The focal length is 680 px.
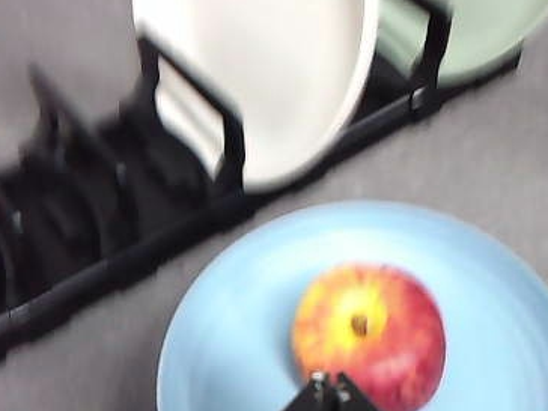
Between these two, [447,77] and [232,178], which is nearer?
[232,178]

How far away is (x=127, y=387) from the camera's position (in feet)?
1.143

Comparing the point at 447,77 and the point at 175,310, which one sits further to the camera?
the point at 447,77

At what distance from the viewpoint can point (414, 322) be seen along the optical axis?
280 millimetres

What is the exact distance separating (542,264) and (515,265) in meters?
0.034

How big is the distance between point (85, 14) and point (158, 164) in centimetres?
20.6

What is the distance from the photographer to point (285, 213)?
415mm

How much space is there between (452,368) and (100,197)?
8.78 inches

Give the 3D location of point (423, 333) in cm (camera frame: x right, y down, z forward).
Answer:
(6.2, 5.3, 27.9)

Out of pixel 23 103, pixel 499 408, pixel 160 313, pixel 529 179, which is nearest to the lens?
pixel 499 408

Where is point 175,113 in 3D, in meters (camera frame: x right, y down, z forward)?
(-0.061, -0.057, 0.437)

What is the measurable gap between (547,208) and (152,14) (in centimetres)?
27.3

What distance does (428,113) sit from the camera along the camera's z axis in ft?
1.489

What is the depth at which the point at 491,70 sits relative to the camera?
467mm

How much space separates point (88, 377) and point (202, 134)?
158 mm

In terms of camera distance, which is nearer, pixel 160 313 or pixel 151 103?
pixel 160 313

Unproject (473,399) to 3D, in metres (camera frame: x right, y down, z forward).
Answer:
(0.098, 0.096, 0.325)

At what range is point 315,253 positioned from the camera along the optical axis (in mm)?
382

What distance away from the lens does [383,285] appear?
0.957 ft

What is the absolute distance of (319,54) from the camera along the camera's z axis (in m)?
0.369

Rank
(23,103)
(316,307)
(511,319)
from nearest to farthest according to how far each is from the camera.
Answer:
(316,307), (511,319), (23,103)

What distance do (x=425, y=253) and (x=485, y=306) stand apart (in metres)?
0.045

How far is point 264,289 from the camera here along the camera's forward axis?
371mm
